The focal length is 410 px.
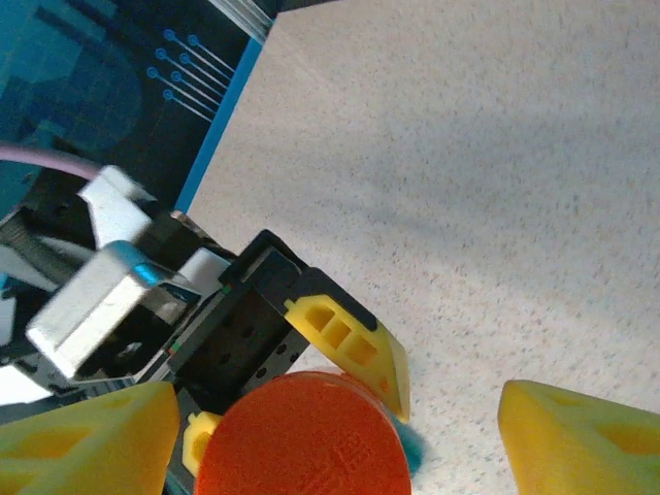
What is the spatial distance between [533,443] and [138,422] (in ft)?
0.253

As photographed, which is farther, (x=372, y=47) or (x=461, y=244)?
(x=372, y=47)

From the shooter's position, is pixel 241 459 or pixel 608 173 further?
pixel 608 173

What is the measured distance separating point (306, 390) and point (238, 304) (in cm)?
9.4

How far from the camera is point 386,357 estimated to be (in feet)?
0.519

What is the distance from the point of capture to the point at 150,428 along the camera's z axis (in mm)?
80

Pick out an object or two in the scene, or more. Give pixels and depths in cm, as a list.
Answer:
- cap [300, 443]: 9.2 cm

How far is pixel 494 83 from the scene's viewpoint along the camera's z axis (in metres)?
0.410

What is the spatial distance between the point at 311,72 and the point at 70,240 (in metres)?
0.519

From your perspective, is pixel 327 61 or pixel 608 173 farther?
pixel 327 61

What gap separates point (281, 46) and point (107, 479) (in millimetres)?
756

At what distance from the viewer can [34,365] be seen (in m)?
0.242

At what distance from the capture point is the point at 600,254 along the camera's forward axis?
11.99 inches

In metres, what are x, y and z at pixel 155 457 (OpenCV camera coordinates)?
(-0.037, 0.043, 0.083)

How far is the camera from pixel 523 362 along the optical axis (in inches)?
12.43

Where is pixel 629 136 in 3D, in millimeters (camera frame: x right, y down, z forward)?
(236, -91, 316)

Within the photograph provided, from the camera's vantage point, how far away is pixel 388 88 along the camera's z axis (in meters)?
0.505

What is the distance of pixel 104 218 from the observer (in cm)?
14.0
